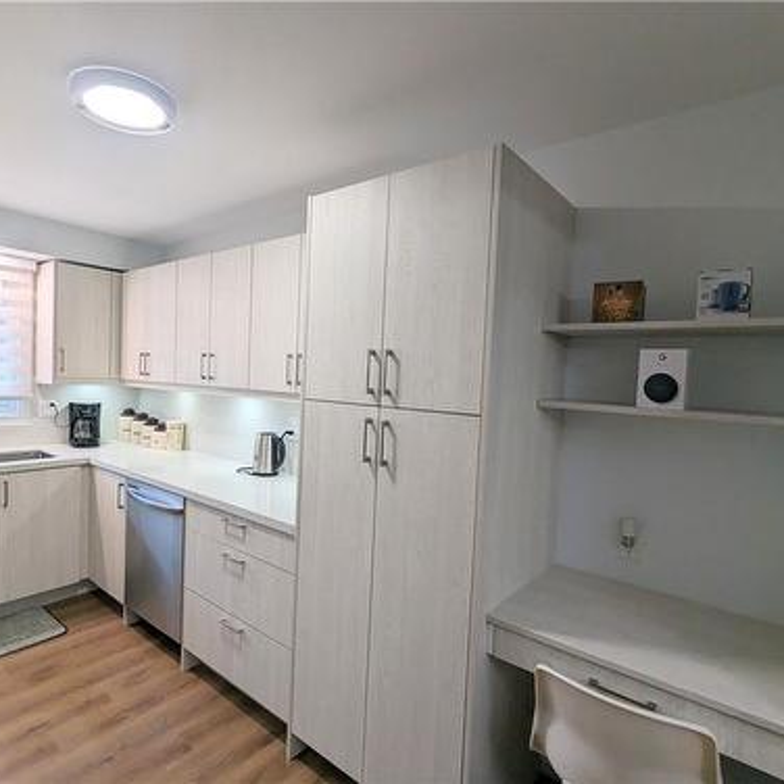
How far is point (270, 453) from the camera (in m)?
2.887
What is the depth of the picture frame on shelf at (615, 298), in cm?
168.6
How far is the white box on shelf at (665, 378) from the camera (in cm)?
151.7
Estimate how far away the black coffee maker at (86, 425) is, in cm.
359.4
